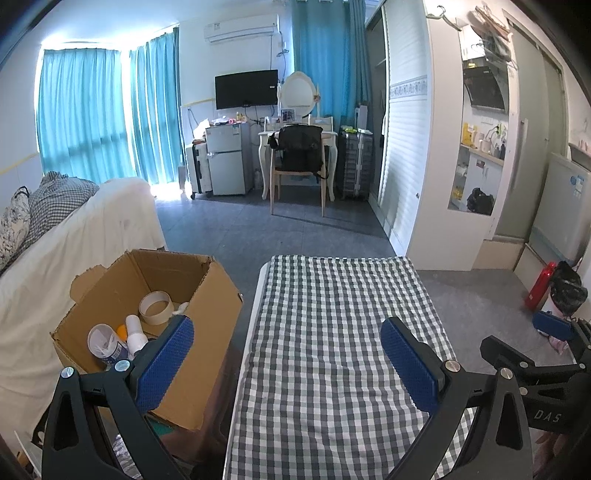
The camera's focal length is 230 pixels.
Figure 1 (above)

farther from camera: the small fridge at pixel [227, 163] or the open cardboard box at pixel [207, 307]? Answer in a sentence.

Out of the small fridge at pixel [227, 163] and the open cardboard box at pixel [207, 307], the one further from the camera is the small fridge.

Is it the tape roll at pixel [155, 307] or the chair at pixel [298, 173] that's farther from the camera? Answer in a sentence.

For the tape roll at pixel [155, 307] versus the chair at pixel [298, 173], the deeper object is the chair.

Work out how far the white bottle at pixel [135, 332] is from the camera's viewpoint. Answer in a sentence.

The distance between the lens and the white bottle at pixel [135, 332] is 0.33 metres.

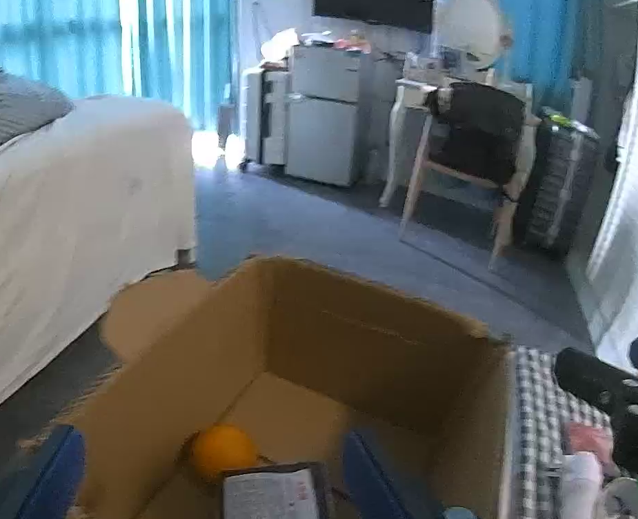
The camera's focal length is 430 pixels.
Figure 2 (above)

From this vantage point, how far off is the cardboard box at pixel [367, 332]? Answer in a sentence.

The photo places the cardboard box at pixel [367, 332] at a depth of 0.39 metres.

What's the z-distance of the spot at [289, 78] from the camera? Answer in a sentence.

From the viewpoint of this photo, the spot at [289, 78] is 2.27 metres away.

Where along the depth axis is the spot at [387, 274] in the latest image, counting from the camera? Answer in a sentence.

The estimated depth of the spot at [387, 274] in the latest image from the camera is 1.69 metres.

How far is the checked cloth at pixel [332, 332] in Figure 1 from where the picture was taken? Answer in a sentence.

The z-distance from the camera to the checked cloth at pixel [332, 332] in Figure 1 is 0.38 metres.

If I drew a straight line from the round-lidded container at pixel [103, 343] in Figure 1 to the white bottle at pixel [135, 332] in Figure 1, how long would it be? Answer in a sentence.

From the round-lidded container at pixel [103, 343] in Figure 1 to the white bottle at pixel [135, 332] in Figure 1 it is 0.07 metres.

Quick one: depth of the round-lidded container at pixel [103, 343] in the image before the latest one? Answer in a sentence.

Relative to the camera, the round-lidded container at pixel [103, 343] in the image before the latest one sits at a depth of 0.26 metres.

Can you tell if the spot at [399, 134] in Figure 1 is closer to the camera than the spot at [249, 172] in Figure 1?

Yes.

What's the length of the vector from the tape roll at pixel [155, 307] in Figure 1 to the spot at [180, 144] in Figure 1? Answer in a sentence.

The real-world distance between the tape roll at pixel [155, 307] in Figure 1 and the spot at [180, 144] in Figure 1 is approximately 2.86 metres.

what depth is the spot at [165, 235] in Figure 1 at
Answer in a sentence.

The estimated depth of the spot at [165, 235] in Figure 1 from the camera is 1.81 metres.

